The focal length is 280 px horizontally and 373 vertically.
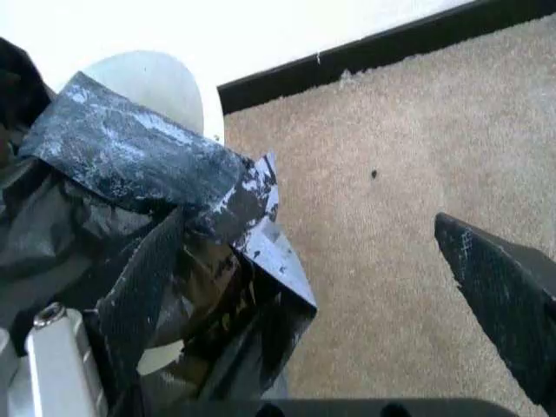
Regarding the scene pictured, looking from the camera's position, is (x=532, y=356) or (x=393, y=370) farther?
(x=393, y=370)

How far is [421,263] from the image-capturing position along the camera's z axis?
1.210ft

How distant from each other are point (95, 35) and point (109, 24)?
33 mm

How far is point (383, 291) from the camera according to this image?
36.7 centimetres

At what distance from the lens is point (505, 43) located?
0.460 metres

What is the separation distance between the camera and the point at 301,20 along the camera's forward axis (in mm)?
474

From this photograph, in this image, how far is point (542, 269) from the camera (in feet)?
0.240

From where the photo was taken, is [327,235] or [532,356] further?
[327,235]

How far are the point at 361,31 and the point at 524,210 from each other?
12.42 inches

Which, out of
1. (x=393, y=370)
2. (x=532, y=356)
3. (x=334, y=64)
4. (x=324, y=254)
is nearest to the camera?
(x=532, y=356)

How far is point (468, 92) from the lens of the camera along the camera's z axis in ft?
1.469

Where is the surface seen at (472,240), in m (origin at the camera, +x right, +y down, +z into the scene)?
(0.064, 0.008, 0.091)

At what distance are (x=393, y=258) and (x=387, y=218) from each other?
48 millimetres

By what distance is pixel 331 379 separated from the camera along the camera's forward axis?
0.338m

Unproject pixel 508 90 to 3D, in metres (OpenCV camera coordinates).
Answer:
(0.360, -0.136, 0.428)

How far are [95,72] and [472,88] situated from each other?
0.522 meters

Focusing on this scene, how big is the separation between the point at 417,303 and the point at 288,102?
359mm

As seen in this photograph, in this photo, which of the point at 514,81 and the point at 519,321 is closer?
the point at 519,321

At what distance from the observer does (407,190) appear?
0.417 m

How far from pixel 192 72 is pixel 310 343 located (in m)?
0.280

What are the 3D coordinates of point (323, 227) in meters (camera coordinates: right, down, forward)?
(0.074, 0.021, 0.431)

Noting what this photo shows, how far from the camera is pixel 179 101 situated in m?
0.236

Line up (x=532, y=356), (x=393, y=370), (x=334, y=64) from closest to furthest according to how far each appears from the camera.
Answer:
(x=532, y=356) → (x=393, y=370) → (x=334, y=64)
